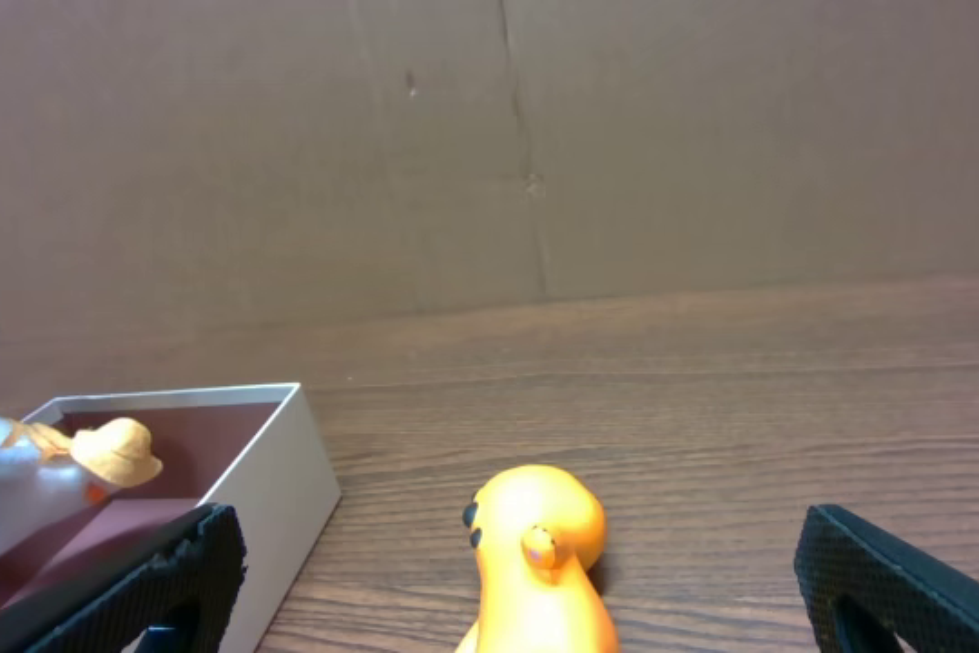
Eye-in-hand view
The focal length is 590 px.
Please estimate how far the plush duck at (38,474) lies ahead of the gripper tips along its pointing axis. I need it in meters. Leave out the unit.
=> 0.172
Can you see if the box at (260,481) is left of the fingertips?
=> yes
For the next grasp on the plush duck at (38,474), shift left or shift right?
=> left
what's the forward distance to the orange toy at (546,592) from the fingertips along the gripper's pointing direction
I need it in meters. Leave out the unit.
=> 0.099
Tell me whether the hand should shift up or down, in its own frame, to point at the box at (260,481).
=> down
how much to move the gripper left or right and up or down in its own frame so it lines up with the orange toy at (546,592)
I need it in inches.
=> 0.5 to the right; 4.9 down
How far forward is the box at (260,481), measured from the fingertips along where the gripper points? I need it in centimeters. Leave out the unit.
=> 18.2
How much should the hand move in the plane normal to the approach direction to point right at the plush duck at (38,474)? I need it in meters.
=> 0.249 to the left; 0.128 down
